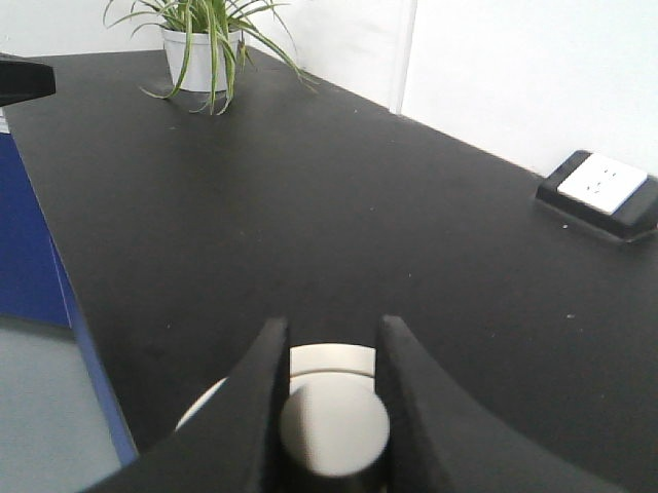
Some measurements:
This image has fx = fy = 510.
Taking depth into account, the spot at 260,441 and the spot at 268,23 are 161.9 cm apart.
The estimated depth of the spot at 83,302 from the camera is 52.3 cm.
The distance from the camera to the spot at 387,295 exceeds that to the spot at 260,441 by 48.9 cm.
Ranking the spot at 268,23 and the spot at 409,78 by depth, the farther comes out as the spot at 268,23.
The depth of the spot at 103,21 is 136.3 cm.
